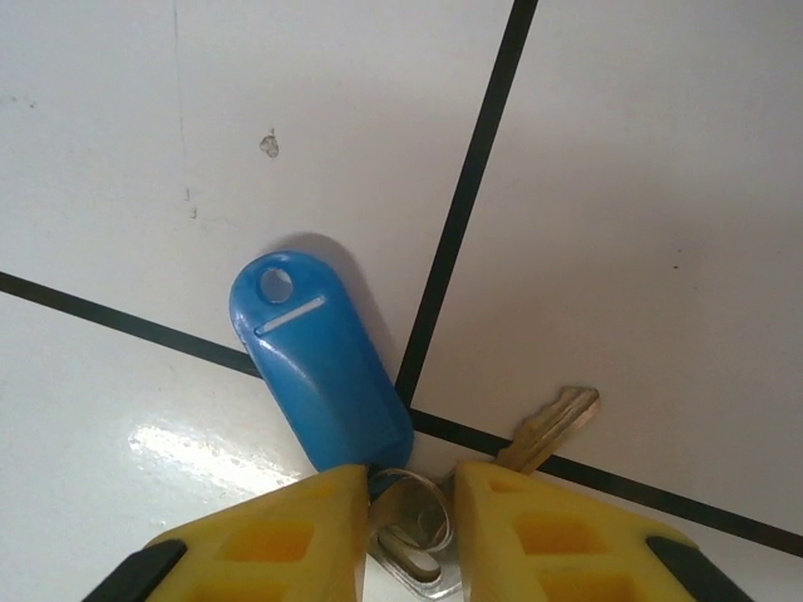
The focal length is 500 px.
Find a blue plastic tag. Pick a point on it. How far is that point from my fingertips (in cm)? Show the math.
Where the fingertips would meet: pixel (412, 489), depth ≈ 9.3 cm
Blue plastic tag: pixel (320, 364), depth ≈ 9.1 cm
Forward = object depth - fingertip depth = 9.1 - 9.3 = -0.2 cm
Right of the fingertips ≈ -1.7 cm
Down from the fingertips ≈ -2.4 cm
Straight-line distance = √(forward² + right² + down²) = √((-0.2)² + (-1.7)² + (-2.4)²) = 2.9 cm
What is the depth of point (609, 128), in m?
0.085
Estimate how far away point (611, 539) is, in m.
0.063
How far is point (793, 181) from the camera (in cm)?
8.2
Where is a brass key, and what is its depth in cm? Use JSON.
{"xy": [550, 430], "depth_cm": 9.1}
